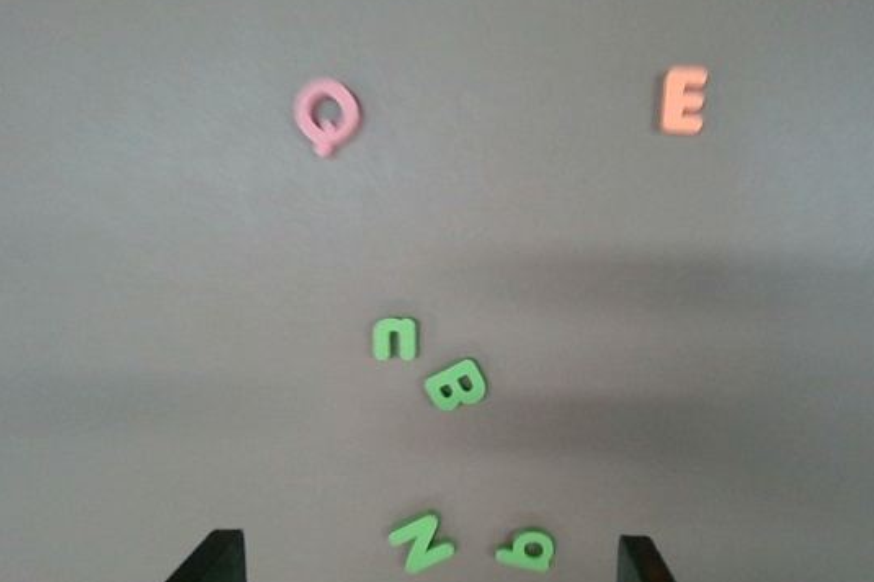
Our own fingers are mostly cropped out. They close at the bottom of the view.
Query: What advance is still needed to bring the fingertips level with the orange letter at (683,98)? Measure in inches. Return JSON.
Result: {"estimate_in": 7.3}
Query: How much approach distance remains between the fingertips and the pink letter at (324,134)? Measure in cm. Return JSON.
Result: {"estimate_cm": 19.2}
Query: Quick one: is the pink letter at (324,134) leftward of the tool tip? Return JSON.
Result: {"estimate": true}
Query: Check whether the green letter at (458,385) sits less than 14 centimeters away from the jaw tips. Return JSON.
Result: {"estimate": false}
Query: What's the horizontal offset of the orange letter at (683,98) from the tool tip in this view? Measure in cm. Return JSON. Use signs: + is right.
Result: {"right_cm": 12.2}
